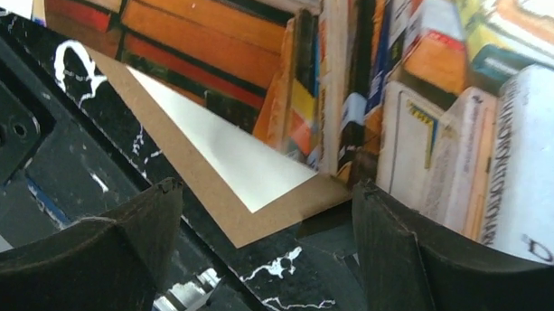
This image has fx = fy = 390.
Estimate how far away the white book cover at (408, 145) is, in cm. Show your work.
Actual size ≈ 1.8 cm
Edges: (382, 139), (432, 151)
Size in the image = sqrt((432 - 382)^2 + (151 - 139)^2) = 51 px
Distance = focal length * actual size / size in the image = 390 * 1.8 / 51 = 13.8 cm
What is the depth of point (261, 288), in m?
0.204
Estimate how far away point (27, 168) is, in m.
0.221
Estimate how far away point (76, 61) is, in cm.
17.9
